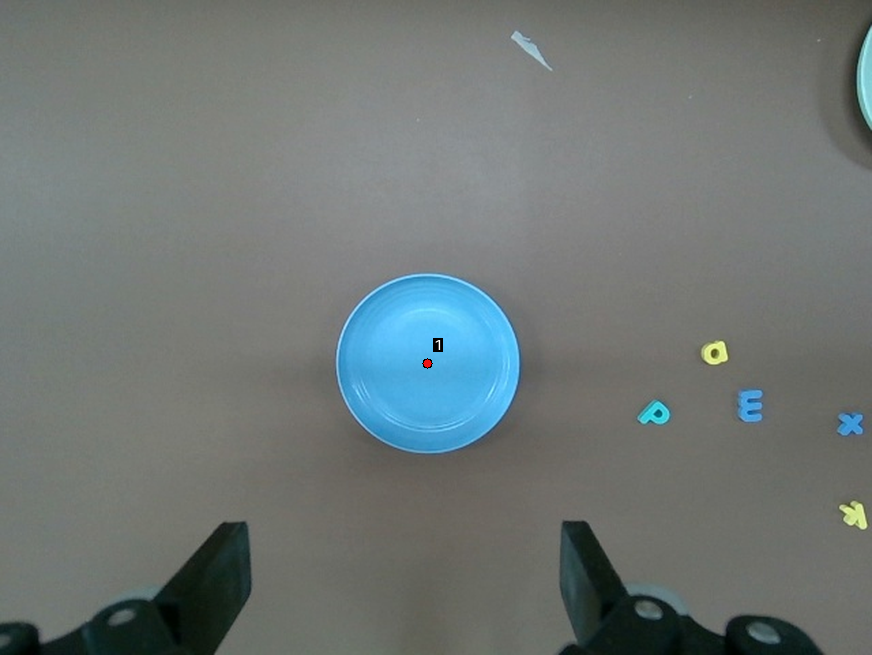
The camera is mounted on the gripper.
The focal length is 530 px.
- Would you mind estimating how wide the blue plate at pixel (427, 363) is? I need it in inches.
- 7.8 inches
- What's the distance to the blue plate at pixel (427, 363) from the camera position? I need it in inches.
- 23.2 inches
